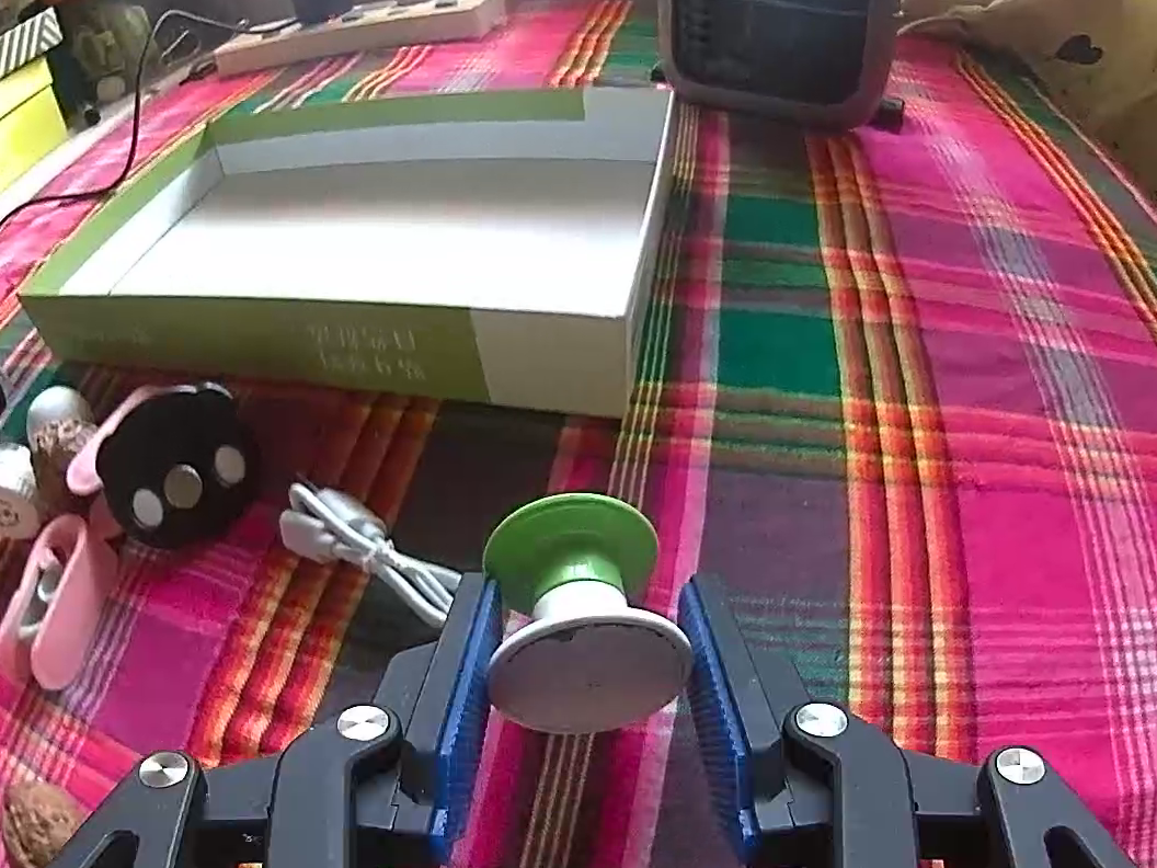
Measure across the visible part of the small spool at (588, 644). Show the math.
True span ≈ 4.2 cm
Opposite edges: (584, 493), (591, 732)
Apparent span = √((591 - 584)² + (732 - 493)²) = 239 px
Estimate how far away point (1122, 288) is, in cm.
21.3
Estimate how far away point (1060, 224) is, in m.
0.244
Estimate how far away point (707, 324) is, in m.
0.205
